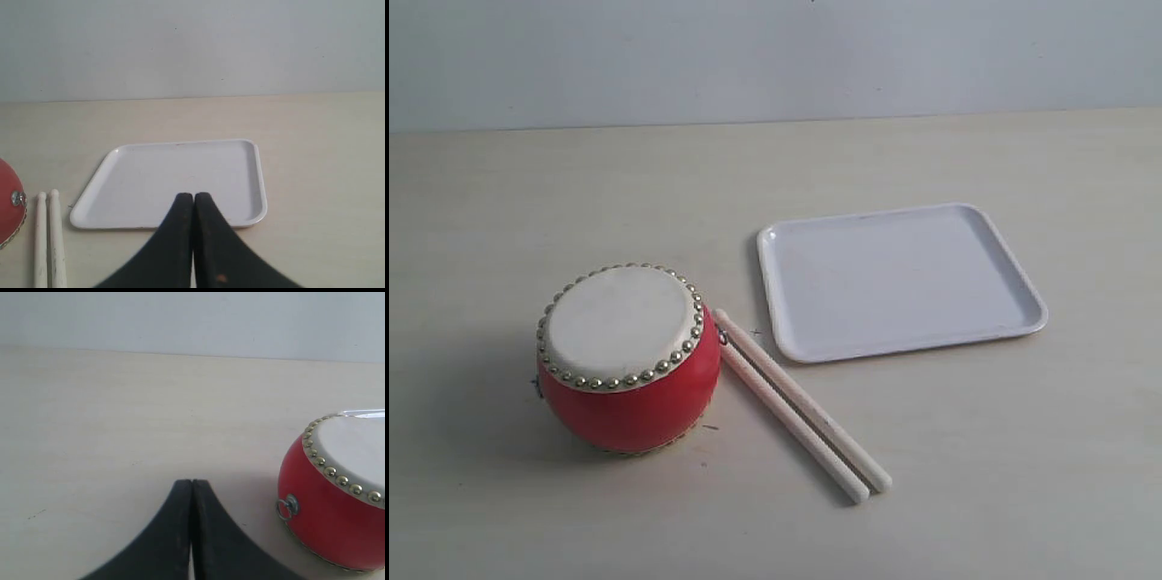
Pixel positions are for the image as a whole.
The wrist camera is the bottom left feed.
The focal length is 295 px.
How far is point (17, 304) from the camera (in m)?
0.57
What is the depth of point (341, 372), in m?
0.66
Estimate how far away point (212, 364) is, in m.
0.64
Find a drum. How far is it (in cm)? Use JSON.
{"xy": [325, 526], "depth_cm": 25.0}
